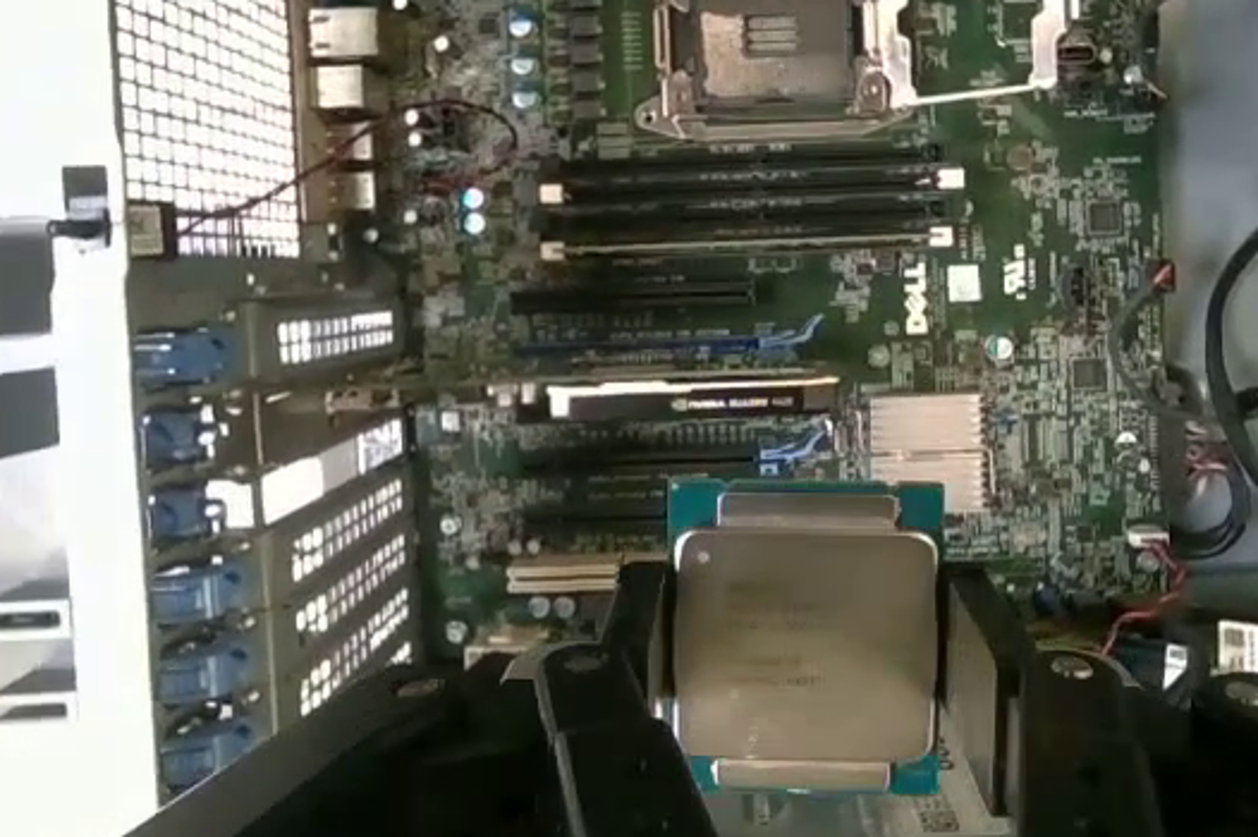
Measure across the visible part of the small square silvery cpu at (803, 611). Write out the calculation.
Physical size ≈ 5.0 cm
Opposite edges: (800, 788), (806, 484)
Size in pixels = √((806 − 800)² + (788 − 484)²) = 304 px
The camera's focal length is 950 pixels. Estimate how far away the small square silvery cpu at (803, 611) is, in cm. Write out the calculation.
Distance = focal length × physical size / size in pixels = 950 × 5.0 / 304 = 15.6 cm
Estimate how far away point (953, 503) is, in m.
0.352
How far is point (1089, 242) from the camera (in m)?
0.357
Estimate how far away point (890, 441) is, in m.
0.351
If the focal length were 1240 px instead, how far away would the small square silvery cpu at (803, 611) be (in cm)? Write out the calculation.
Distance = focal length × physical size / size in pixels = 1240 × 5.0 / 304 = 20.4 cm
